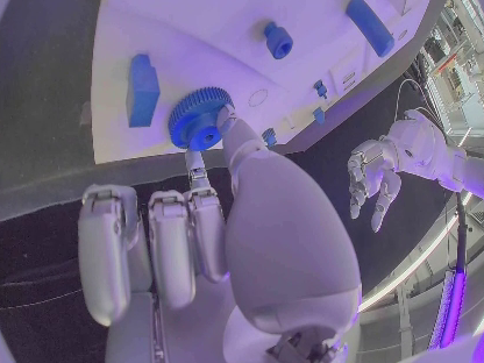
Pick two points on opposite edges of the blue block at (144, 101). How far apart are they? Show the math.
Actual span ≈ 3.2 cm
Endpoints: (144, 54), (144, 127)
Span in pixels = 127 - 54 = 73 px
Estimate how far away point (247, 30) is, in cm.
7.3
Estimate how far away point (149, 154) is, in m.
0.149
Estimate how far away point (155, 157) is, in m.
0.167
